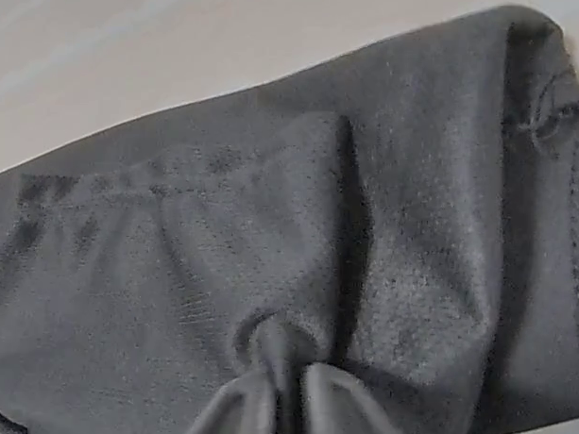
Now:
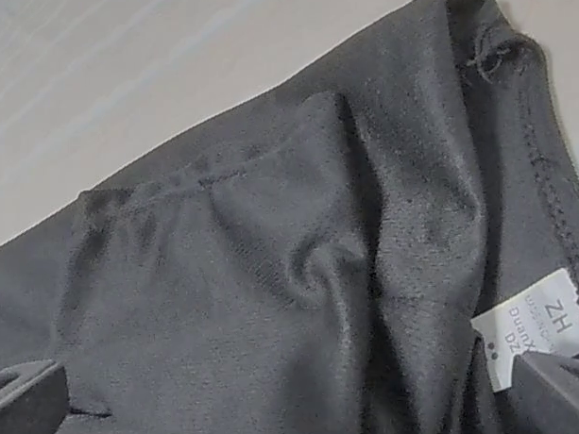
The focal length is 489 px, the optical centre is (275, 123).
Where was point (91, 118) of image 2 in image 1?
[48, 66]
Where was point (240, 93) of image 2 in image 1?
[216, 79]
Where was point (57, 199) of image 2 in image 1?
[2, 158]
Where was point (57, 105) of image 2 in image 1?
[16, 41]
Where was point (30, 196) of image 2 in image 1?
out of view
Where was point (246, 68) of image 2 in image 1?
[228, 47]
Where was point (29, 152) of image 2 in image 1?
out of view
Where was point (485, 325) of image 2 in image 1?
out of view
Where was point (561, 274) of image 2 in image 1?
out of view
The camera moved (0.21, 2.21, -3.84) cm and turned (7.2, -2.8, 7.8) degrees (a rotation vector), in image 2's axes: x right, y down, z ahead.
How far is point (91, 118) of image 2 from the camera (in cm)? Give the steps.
In image 1: (48, 66)
Lens distortion: too large to triangulate
Depth by eye ≈ 32.0 cm
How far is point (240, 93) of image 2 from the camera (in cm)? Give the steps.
In image 1: (216, 79)
Lens distortion: small
Without the rotation = (216, 79) rotated by (-7.2, 2.8, -7.8) degrees = (239, 147)
Disparity in y = 147 - 93 = 54 px
Pixels from centre = 147 - 123 = 24 px
Depth = (focal length × move down - pixels from centre × move ahead) / disparity = (489 × 2.21 - 24 × (-3.84)) / 54 = (1080.69 - (-92.16)) / 54 = 1172.85 / 54 = 21.7 cm
